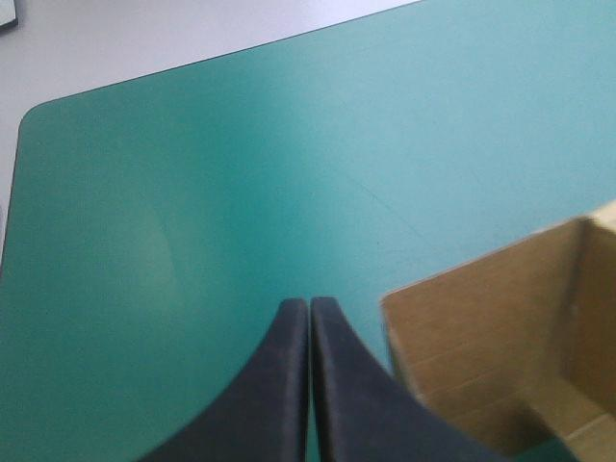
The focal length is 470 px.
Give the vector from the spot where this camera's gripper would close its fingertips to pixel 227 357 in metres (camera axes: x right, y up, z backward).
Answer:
(-0.070, -0.103, -0.307)

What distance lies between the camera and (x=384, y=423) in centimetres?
6.6

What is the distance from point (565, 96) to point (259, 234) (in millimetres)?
335

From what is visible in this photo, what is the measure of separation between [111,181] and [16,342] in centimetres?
18.4

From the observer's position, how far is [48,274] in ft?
1.617

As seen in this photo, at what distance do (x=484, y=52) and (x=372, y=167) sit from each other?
7.26 inches

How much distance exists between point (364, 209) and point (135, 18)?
44.0 cm

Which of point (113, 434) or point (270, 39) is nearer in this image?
point (113, 434)

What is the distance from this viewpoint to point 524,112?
481 mm

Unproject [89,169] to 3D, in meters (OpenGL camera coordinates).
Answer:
(-0.244, 0.043, -0.545)

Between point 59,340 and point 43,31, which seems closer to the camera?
point 59,340

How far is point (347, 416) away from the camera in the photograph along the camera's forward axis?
6.9 centimetres

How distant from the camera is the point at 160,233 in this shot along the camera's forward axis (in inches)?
19.43

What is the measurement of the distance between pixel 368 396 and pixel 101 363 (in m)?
0.431

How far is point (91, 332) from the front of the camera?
0.456 m

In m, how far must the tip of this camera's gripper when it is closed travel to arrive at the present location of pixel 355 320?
0.314

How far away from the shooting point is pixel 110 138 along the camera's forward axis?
56.1 cm

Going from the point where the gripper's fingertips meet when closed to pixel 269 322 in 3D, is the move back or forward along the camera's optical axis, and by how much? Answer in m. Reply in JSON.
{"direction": "forward", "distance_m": 0.314}

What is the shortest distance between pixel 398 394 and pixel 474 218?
396mm

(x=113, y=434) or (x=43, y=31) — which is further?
(x=43, y=31)

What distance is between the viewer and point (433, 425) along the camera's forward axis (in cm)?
6.6

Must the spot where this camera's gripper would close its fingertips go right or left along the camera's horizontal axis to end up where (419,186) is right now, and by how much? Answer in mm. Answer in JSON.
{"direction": "right", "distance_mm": 112}

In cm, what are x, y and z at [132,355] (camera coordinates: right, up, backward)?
(-15.7, -13.6, -44.0)

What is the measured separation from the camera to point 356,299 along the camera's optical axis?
1.415 ft

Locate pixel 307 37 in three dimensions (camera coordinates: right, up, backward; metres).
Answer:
(0.004, 0.208, -0.582)
